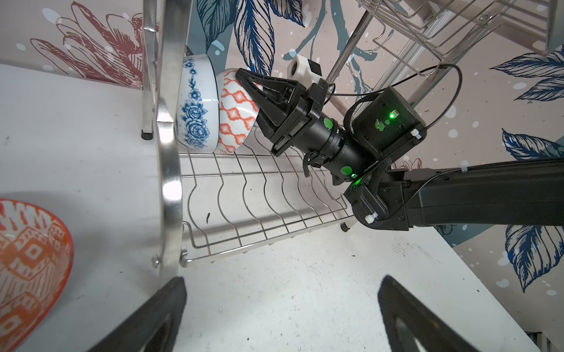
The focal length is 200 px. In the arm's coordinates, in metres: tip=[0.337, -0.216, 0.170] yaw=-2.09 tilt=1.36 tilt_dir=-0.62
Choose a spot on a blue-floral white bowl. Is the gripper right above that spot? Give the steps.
Blue-floral white bowl: pixel (198, 101)
Spot straight below the gripper: below the image
Error right in the image ~ -0.084 m
Error up in the image ~ 0.171 m
Image right, in the arm's axes = (cos(yaw), sin(yaw)) = (cos(-2.09), sin(-2.09)) = (-0.496, -0.868)
Image up, in the arm's axes = (-sin(yaw), cos(yaw)) = (0.868, -0.496)
Move = error right * image right + error up * image up = -0.084 * (-0.496, -0.868) + 0.171 * (0.868, -0.496) = (0.190, -0.012) m
Target = tip + move = (0.337, -0.216) + (0.190, -0.012) = (0.527, -0.228) m
Distance to move = sqrt(0.190**2 + (-0.012)**2) = 0.190 m
Lined up (within 0.02 m)? 0.190 >= 0.02, so no
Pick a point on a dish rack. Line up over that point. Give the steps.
Dish rack: pixel (247, 189)
Spot straight below the gripper: below the image
Error right in the image ~ 0.014 m
Error up in the image ~ 0.203 m
Image right, in the arm's axes = (cos(yaw), sin(yaw)) = (cos(-2.09), sin(-2.09)) = (-0.496, -0.868)
Image up, in the arm's axes = (-sin(yaw), cos(yaw)) = (0.868, -0.496)
Move = error right * image right + error up * image up = 0.014 * (-0.496, -0.868) + 0.203 * (0.868, -0.496) = (0.169, -0.113) m
Target = tip + move = (0.337, -0.216) + (0.169, -0.113) = (0.506, -0.329) m
Distance to move = sqrt(0.169**2 + (-0.113)**2) = 0.203 m
Already lined up (within 0.02 m)? 0.203 >= 0.02, so no
